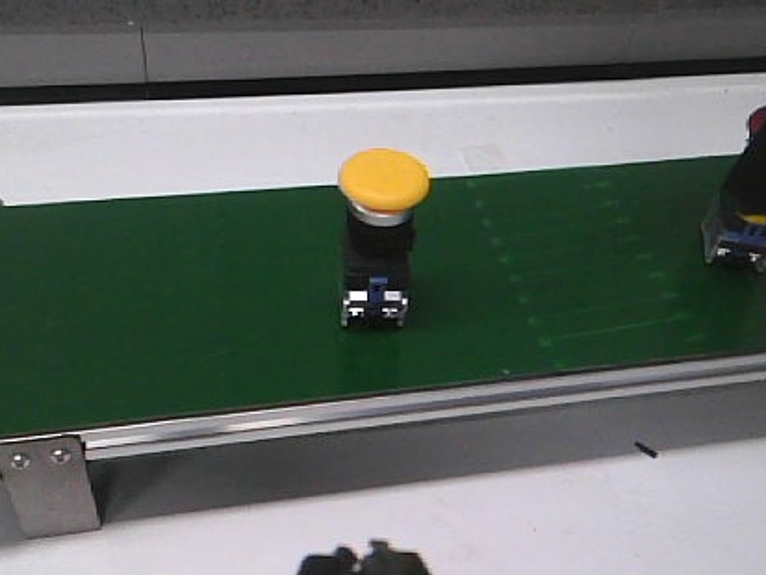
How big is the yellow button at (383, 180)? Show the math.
Real size ≈ 3.7 cm
Opposite edges: (338, 180), (429, 180)
Size in the image = 429 − 338 = 91 px
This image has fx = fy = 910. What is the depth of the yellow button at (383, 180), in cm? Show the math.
Depth = focal length × real size ÷ size in the image = 910 × 3.7 ÷ 91 = 37.0 cm
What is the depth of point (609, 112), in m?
0.680
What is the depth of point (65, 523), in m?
0.409
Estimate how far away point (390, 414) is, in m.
0.400
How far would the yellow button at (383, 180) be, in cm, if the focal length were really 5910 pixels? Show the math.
Depth = focal length × real size ÷ size in the image = 5910 × 3.7 ÷ 91 = 240.3 cm
